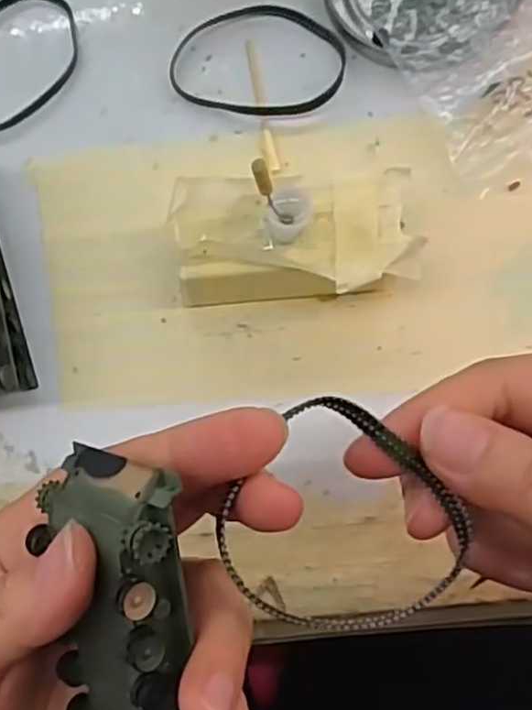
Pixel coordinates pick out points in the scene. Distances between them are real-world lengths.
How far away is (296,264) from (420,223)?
0.216 feet

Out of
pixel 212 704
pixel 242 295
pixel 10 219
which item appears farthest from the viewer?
pixel 10 219

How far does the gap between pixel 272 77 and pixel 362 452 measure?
188 mm

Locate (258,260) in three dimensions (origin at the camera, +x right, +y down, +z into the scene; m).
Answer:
(-0.004, -0.032, 0.260)

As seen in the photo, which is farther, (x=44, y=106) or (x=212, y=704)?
(x=44, y=106)

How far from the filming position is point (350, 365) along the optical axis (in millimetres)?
285

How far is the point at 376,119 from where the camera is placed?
310 mm

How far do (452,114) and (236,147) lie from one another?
8.3cm

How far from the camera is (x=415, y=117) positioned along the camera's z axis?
1.005ft

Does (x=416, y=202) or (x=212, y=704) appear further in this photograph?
(x=416, y=202)

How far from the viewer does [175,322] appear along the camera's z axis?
289 millimetres

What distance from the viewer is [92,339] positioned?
285mm

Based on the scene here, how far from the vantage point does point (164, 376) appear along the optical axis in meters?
0.283

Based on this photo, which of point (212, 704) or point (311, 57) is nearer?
point (212, 704)

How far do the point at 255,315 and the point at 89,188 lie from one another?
0.088m

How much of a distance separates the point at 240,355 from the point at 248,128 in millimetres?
94

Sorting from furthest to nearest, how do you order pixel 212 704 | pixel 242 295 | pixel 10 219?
pixel 10 219
pixel 242 295
pixel 212 704

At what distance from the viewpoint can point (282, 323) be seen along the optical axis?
0.288 m

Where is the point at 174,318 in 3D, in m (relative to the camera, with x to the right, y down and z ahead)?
(-0.038, -0.014, 0.289)

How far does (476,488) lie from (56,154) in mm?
221

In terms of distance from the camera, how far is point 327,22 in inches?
12.53

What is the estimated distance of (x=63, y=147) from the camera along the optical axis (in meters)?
0.305

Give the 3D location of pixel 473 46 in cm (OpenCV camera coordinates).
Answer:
(7.8, -11.7, 30.8)
